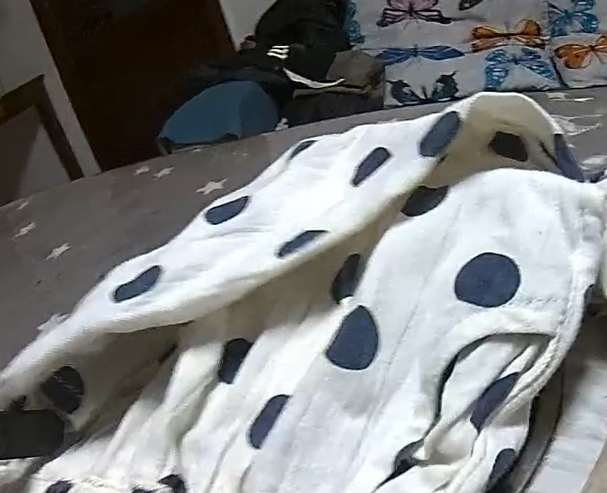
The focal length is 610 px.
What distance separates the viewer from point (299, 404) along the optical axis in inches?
7.14

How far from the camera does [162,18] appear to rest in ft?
7.662

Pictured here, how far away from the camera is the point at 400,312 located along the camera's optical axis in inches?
7.44

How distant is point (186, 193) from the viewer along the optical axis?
19.29 inches

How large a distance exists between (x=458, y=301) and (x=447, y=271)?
1.2cm

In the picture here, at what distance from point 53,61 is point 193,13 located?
2.426 ft

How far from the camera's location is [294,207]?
239 mm

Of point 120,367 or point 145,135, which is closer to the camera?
point 120,367

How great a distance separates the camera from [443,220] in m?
0.204

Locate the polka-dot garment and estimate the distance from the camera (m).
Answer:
(379, 340), 0.186 m

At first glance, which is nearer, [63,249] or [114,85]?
[63,249]

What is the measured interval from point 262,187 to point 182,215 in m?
0.202

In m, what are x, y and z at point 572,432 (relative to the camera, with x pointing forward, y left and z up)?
(0.169, -0.083, -0.056)

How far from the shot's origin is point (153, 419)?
0.684ft

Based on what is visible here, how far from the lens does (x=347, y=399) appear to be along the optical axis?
7.03 inches

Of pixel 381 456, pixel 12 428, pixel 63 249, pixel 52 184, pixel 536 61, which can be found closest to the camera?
pixel 381 456

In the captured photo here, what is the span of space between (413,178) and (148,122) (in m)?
2.554

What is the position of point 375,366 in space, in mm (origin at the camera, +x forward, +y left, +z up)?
(182, -22, -36)
